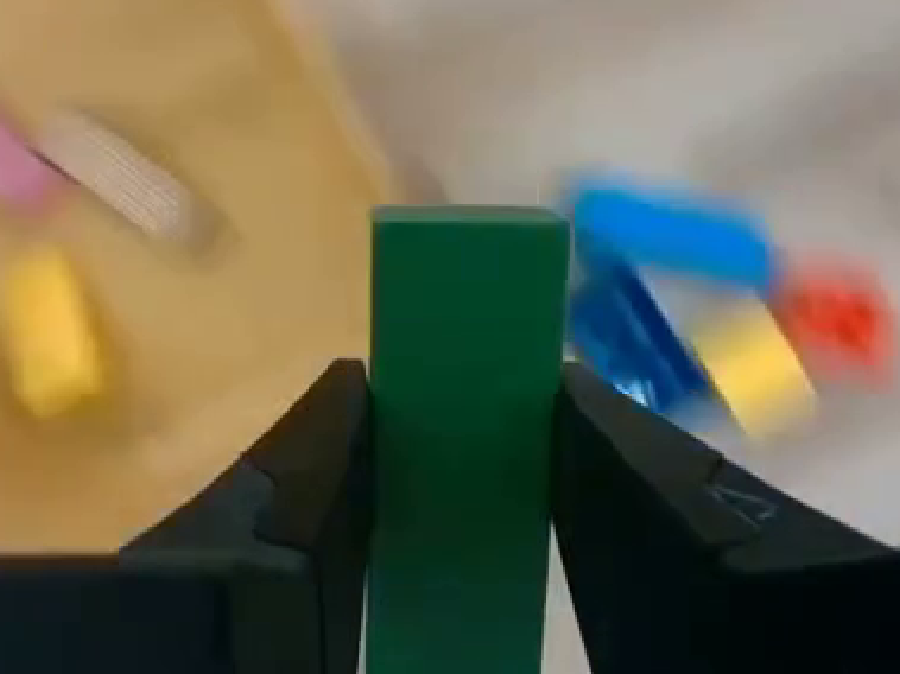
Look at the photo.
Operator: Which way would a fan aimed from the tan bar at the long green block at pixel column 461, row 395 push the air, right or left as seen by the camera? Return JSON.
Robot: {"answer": "right"}
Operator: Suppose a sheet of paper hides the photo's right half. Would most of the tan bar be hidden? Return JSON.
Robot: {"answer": "no"}
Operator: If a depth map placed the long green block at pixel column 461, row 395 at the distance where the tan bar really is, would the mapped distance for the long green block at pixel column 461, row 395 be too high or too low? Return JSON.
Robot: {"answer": "too high"}
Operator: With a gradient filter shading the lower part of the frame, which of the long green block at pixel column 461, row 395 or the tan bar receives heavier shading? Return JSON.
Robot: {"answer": "the long green block"}
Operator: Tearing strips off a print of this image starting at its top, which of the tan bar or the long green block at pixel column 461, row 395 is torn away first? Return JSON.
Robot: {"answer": "the tan bar"}
